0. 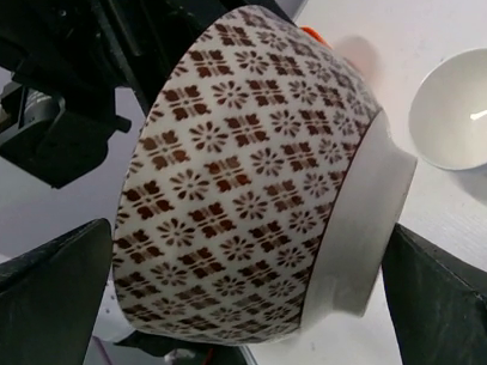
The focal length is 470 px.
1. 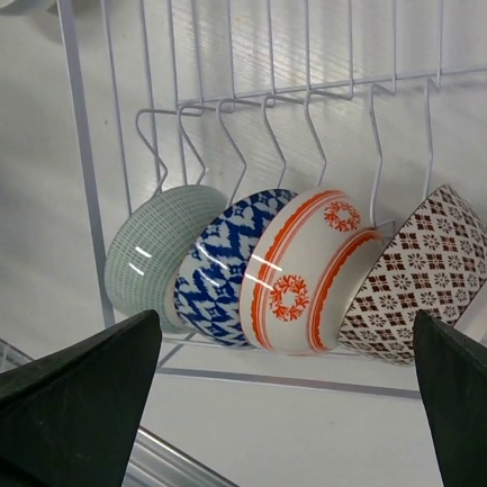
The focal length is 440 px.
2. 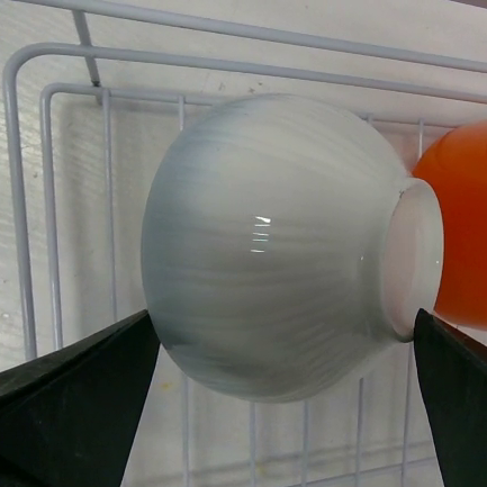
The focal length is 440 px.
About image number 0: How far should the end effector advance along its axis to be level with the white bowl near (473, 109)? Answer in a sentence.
I'd say 26.2 cm.
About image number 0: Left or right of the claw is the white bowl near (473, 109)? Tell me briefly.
Right, no doubt.
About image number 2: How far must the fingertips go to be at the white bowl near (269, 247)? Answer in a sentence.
The white bowl near (269, 247) is 3.5 cm away.
